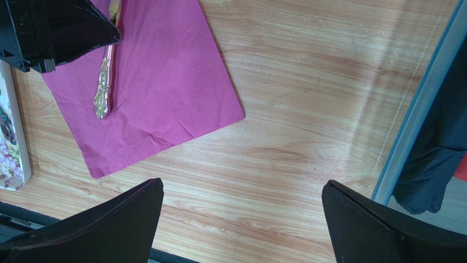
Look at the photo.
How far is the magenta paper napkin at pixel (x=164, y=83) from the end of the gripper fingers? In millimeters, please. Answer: 171 millimeters.
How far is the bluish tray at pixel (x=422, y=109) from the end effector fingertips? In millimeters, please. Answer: 119 millimeters.
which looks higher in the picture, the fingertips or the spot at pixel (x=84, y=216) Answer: The fingertips.
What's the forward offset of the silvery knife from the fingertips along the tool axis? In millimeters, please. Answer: 155 millimeters.
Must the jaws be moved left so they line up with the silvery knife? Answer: Yep.
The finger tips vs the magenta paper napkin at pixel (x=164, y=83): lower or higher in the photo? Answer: Lower.
